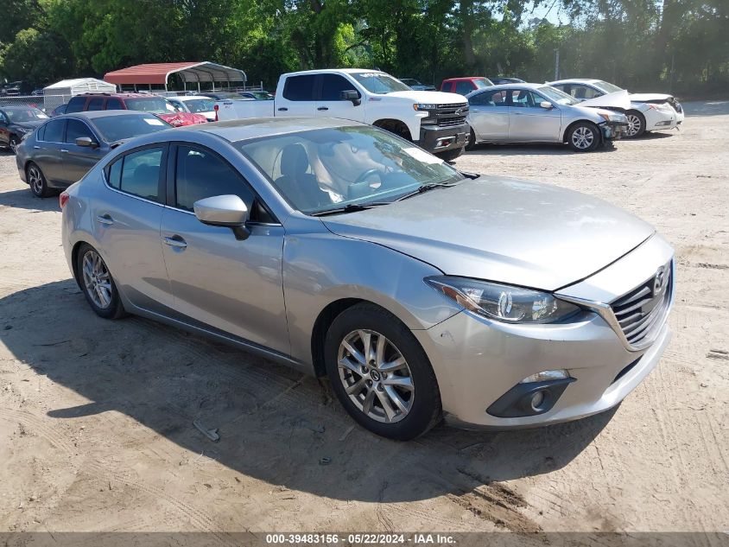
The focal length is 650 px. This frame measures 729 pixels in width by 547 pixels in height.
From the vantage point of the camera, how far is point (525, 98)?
1565 cm

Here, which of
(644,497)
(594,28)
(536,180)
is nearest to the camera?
(644,497)

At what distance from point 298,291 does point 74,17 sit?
6309cm

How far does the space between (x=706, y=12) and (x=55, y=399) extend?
40896 millimetres

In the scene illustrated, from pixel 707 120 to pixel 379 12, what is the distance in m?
25.2

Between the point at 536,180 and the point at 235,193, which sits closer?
the point at 235,193

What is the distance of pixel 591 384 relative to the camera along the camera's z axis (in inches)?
123

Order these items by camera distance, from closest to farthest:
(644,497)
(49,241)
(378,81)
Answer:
(644,497) → (49,241) → (378,81)

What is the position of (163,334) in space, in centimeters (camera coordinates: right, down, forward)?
(-165, 50, 532)

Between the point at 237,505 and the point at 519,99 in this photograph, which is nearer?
the point at 237,505

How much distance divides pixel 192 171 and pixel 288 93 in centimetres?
1098

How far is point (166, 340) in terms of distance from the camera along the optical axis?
5212 millimetres

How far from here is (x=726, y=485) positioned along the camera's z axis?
3.03 meters

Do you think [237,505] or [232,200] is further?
[232,200]

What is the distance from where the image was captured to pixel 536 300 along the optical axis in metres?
3.04

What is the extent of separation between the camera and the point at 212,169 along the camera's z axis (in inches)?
171

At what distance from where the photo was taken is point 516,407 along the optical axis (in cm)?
310

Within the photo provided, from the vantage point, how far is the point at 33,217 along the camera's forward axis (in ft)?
35.0

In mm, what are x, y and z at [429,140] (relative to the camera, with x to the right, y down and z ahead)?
(1302, -2657, 12960)

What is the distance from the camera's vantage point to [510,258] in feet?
10.5

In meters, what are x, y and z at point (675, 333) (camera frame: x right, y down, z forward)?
(2.23, 0.43, 4.65)

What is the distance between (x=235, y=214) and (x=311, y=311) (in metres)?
0.73

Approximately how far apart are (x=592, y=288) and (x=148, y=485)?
8.00 ft
